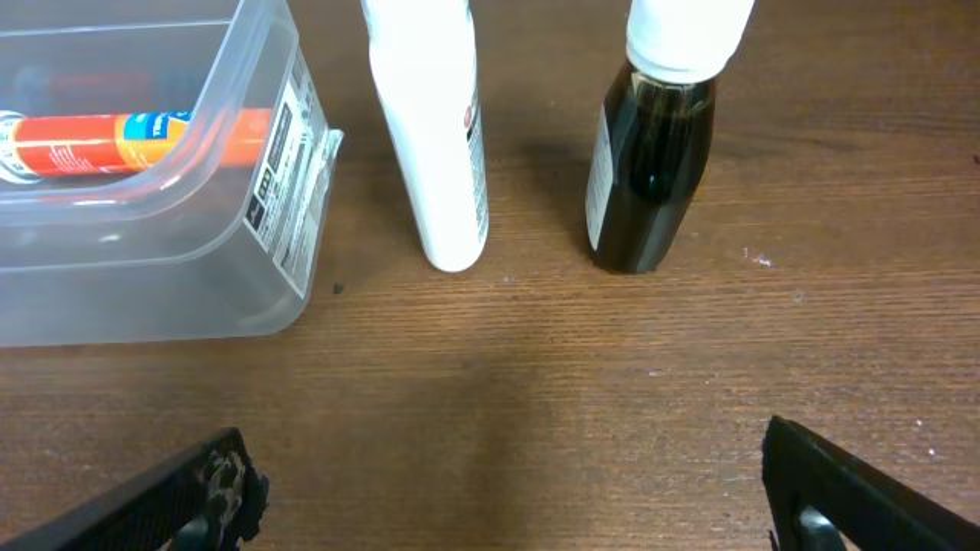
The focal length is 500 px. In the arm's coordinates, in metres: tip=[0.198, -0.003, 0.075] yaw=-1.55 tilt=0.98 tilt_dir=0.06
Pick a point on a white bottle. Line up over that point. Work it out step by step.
White bottle: pixel (423, 45)
Spot straight below the gripper: (499, 508)
Gap right in the image ≈ -0.016 m
Gap up in the image ≈ 0.098 m
Image right, in the arm's axes = (cos(yaw), sin(yaw)) = (cos(-1.55), sin(-1.55)) = (0.021, -1.000)
Image up, in the arm's axes = (-sin(yaw), cos(yaw)) = (1.000, 0.021)
Move = gap right × image right + gap up × image up = -0.016 × (0.021, -1.000) + 0.098 × (1.000, 0.021) = (0.098, 0.018) m
Target = tip + move = (0.198, -0.003) + (0.098, 0.018) = (0.296, 0.015) m
Length of the move = √(0.098² + 0.018²) = 0.100 m
Lined up to begin with (within 0.02 m)? 0.100 ≥ 0.02, so no
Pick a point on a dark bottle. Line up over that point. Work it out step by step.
Dark bottle: pixel (659, 106)
Spot straight below the gripper: (499, 508)
Gap right in the image ≈ 0.050 m
Gap up in the image ≈ 0.098 m
Image right, in the arm's axes = (cos(yaw), sin(yaw)) = (cos(-1.55), sin(-1.55)) = (0.021, -1.000)
Image up, in the arm's axes = (-sin(yaw), cos(yaw)) = (1.000, 0.021)
Move = gap right × image right + gap up × image up = 0.050 × (0.021, -1.000) + 0.098 × (1.000, 0.021) = (0.099, -0.048) m
Target = tip + move = (0.198, -0.003) + (0.099, -0.048) = (0.297, -0.051) m
Length of the move = √(0.099² + (-0.048)²) = 0.110 m
Lined up to begin with (within 0.02 m)? 0.110 ≥ 0.02, so no
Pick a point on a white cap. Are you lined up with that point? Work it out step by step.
White cap: pixel (685, 31)
Spot straight below the gripper: (499, 508)
Gap right in the image ≈ 0.051 m
Gap up in the image ≈ 0.099 m
Image right, in the arm's axes = (cos(yaw), sin(yaw)) = (cos(-1.55), sin(-1.55)) = (0.021, -1.000)
Image up, in the arm's axes = (-sin(yaw), cos(yaw)) = (1.000, 0.021)
Move = gap right × image right + gap up × image up = 0.051 × (0.021, -1.000) + 0.099 × (1.000, 0.021) = (0.100, -0.049) m
Target = tip + move = (0.198, -0.003) + (0.100, -0.049) = (0.298, -0.052) m
Length of the move = √(0.100² + (-0.049)²) = 0.111 m
Lined up (within 0.02 m)? 0.111 ≥ 0.02, so no
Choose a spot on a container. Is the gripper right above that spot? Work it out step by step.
Container: pixel (158, 251)
Spot straight below the gripper: (499, 508)
Gap right in the image ≈ -0.095 m
Gap up in the image ≈ 0.058 m
Image right, in the arm's axes = (cos(yaw), sin(yaw)) = (cos(-1.55), sin(-1.55)) = (0.021, -1.000)
Image up, in the arm's axes = (-sin(yaw), cos(yaw)) = (1.000, 0.021)
Move = gap right × image right + gap up × image up = -0.095 × (0.021, -1.000) + 0.058 × (1.000, 0.021) = (0.056, 0.096) m
Target = tip + move = (0.198, -0.003) + (0.056, 0.096) = (0.254, 0.093) m
Length of the move = √(0.056² + 0.096²) = 0.111 m
Lined up (within 0.02 m)? 0.111 ≥ 0.02, so no
